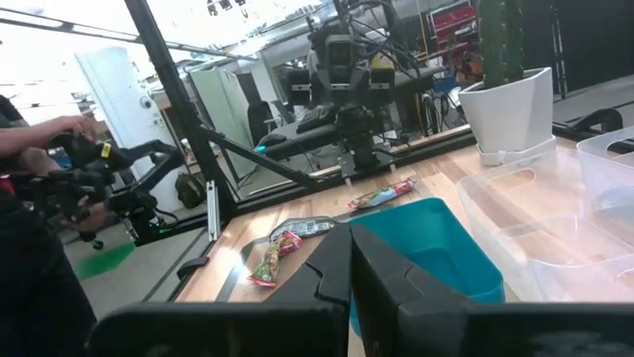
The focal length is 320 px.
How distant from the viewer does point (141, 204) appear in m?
0.840

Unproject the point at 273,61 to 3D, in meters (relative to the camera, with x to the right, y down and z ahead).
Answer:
(-0.610, -1.612, 4.363)

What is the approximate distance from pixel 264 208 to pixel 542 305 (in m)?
0.789

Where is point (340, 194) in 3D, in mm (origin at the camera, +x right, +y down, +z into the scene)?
(48, 32, 716)

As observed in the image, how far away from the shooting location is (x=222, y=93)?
3.913 meters

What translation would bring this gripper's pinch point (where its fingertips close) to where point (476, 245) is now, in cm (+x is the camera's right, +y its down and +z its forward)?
(13.8, 4.2, 19.1)

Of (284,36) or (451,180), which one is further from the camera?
(284,36)

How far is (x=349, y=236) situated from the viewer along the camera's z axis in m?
0.093

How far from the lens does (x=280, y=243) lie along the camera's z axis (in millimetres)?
535

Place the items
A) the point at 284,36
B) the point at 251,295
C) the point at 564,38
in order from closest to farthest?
the point at 251,295, the point at 564,38, the point at 284,36

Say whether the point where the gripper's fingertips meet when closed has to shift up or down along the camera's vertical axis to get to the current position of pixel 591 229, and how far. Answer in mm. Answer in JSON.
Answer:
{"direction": "down", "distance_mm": 36}

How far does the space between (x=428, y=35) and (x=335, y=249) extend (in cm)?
390.2

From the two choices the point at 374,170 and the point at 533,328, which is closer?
the point at 533,328

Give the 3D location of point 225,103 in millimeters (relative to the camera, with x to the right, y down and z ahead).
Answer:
(-1146, -943, 3936)

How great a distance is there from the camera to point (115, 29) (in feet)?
12.134

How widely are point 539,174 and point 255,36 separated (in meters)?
4.350

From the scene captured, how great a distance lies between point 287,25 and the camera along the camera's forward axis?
417.1 cm

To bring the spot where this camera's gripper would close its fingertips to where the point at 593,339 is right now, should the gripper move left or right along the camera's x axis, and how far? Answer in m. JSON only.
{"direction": "right", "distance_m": 0.020}

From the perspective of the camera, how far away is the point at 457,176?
1.963ft

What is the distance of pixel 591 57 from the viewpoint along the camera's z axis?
3.322 m

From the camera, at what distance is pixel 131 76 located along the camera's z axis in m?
3.658

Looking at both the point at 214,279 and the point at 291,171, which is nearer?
the point at 214,279

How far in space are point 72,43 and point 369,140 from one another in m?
4.068

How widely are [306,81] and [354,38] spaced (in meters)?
0.112

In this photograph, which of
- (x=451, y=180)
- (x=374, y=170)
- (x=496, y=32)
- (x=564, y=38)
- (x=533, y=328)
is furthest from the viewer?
(x=564, y=38)

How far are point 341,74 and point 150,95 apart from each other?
3962mm

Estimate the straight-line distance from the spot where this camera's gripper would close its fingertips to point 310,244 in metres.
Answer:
0.443
